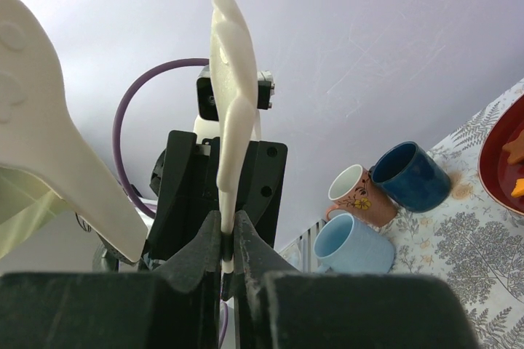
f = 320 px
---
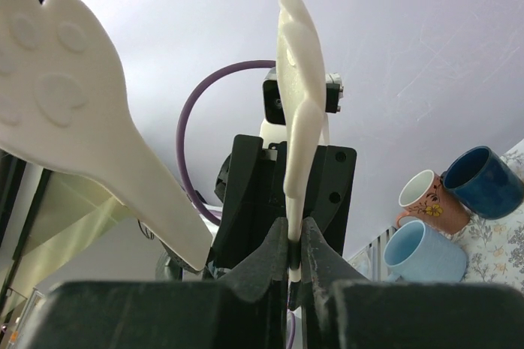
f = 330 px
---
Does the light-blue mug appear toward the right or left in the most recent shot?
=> right
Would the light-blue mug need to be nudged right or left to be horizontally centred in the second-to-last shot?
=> left
